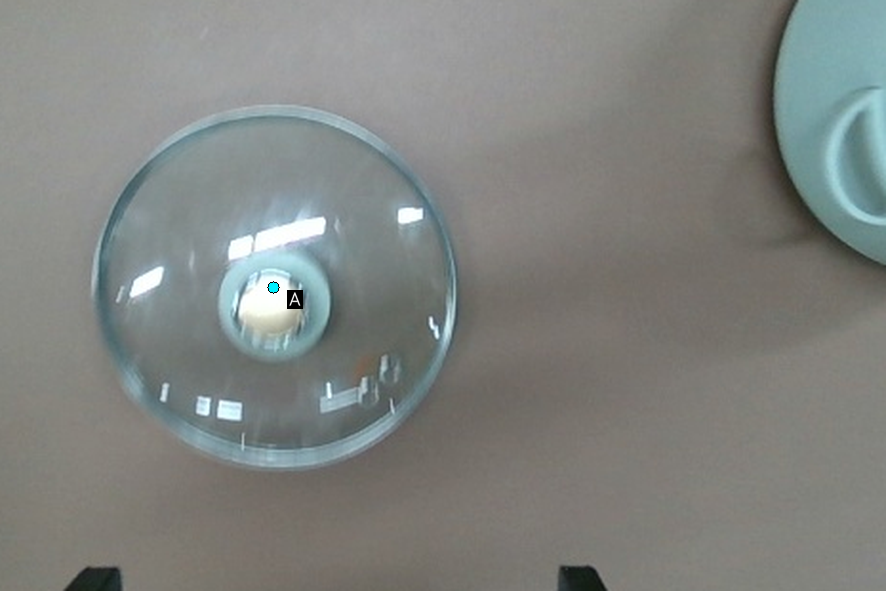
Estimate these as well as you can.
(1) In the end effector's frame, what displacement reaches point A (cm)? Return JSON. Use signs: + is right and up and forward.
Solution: {"right_cm": -6.2, "up_cm": 4.6, "forward_cm": 30.4}
